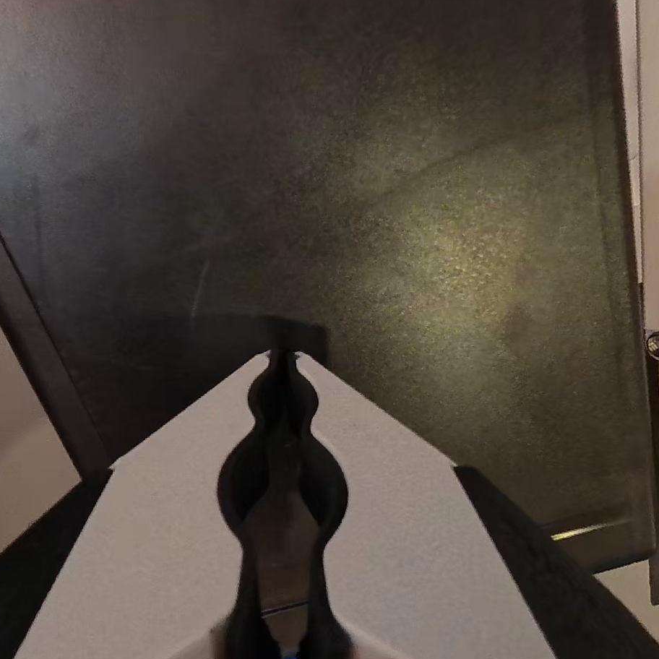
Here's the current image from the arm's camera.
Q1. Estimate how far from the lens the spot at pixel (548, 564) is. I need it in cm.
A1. 7.7 cm

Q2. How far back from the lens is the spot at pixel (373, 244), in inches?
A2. 5.8 in

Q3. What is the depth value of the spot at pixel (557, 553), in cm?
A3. 7.9 cm

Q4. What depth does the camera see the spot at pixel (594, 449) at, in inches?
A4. 6.8 in

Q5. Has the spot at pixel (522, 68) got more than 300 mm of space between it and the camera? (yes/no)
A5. no

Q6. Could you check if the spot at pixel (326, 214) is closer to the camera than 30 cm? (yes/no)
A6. yes

